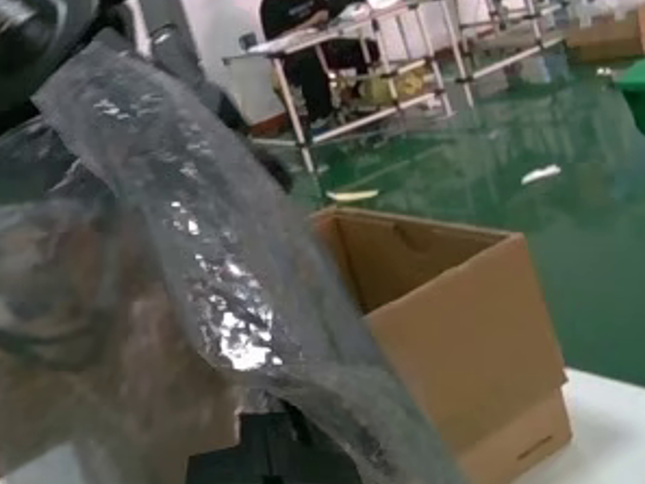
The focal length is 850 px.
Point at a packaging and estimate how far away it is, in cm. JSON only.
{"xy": [450, 300], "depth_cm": 57.7}
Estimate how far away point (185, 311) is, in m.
0.172
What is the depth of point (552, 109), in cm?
428.6
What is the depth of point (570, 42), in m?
4.961
